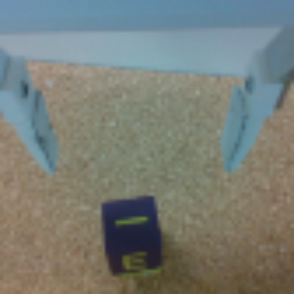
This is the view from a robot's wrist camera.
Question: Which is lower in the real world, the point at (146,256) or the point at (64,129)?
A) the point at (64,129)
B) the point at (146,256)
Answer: A) the point at (64,129)

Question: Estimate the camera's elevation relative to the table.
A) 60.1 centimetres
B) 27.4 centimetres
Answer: B) 27.4 centimetres

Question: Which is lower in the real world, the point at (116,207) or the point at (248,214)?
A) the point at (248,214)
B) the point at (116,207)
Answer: A) the point at (248,214)

